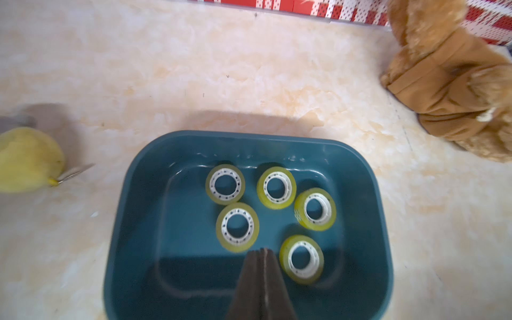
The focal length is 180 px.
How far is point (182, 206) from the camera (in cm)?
21.0
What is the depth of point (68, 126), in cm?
21.5
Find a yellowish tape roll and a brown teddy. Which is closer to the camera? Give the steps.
Yellowish tape roll: at (304, 276), depth ≈ 19.7 cm
Brown teddy: at (447, 76), depth ≈ 24.1 cm
Depths: 19.7 < 24.1
Closer: yellowish tape roll
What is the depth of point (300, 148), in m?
0.208
